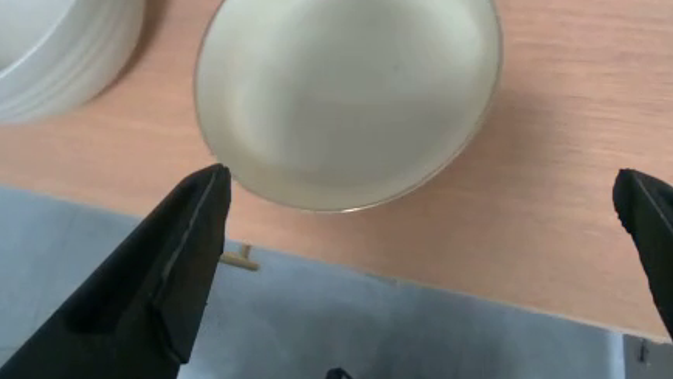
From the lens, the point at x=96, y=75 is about 0.27 meters away.
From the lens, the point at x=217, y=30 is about 0.27 meters away.
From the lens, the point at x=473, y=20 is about 0.23 meters away.
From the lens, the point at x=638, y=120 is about 0.22 meters away.
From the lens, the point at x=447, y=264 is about 0.22 meters away.
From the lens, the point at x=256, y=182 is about 0.24 meters away.
